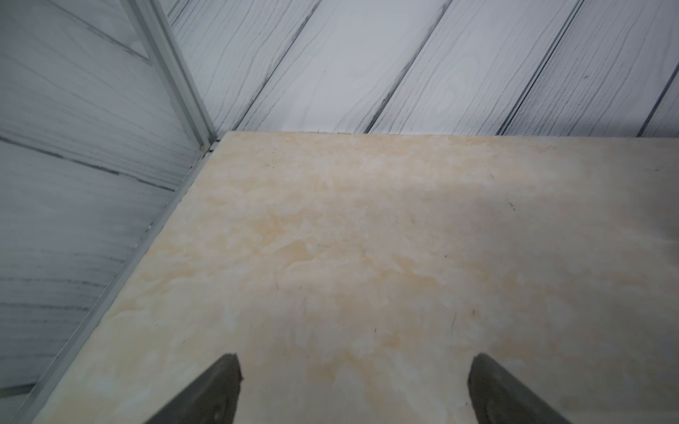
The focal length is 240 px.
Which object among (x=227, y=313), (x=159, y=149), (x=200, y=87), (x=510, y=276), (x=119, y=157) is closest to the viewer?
(x=227, y=313)

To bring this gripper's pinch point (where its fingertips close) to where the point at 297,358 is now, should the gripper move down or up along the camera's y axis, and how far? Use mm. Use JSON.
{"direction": "down", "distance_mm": 41}

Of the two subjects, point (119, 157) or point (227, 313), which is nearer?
point (227, 313)

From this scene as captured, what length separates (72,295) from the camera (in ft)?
0.78

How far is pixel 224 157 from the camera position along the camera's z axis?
1.060 feet

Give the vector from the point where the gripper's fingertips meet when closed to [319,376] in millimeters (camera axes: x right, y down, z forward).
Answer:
(-20, 50, 73)

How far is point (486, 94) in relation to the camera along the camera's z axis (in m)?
0.34

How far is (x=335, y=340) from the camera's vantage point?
0.602 ft

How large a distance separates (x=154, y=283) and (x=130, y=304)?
0.02 m

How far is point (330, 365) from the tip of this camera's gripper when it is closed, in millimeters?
91

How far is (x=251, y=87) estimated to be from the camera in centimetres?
35.5

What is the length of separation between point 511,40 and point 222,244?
16.47 inches

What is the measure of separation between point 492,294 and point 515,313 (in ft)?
0.07

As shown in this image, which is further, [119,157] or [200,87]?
[200,87]

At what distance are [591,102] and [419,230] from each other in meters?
0.35

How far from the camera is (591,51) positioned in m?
0.31

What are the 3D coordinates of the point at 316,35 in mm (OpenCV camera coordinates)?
(-41, -233, 312)

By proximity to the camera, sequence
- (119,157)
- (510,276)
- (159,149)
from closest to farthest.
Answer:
(510,276)
(119,157)
(159,149)

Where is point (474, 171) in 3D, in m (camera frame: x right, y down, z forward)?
(0.168, -0.067, 0.316)

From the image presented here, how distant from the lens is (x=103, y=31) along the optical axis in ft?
0.81

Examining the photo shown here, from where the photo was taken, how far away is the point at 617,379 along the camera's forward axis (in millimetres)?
171

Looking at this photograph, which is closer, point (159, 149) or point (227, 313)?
point (227, 313)

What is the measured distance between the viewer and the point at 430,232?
0.825ft

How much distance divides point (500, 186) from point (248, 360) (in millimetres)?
325

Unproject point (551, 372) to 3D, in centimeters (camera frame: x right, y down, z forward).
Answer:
(14.9, 10.1, 17.3)

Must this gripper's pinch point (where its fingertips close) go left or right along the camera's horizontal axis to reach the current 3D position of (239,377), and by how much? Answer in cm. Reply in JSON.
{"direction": "left", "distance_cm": 4.2}

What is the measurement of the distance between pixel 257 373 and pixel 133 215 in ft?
0.87
